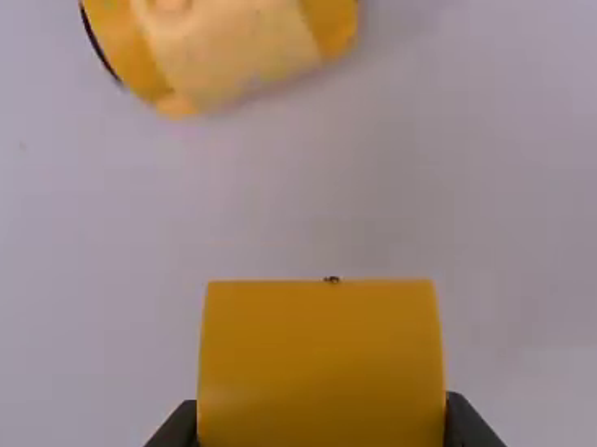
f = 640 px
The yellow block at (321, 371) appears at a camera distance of 8.4 centimeters.
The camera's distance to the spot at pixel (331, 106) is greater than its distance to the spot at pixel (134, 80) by 2.6 centimeters.
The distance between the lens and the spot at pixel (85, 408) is 19.2 centimeters.
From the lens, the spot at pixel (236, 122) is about 16.9 centimeters away.
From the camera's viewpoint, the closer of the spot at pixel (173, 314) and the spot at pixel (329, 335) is the spot at pixel (329, 335).
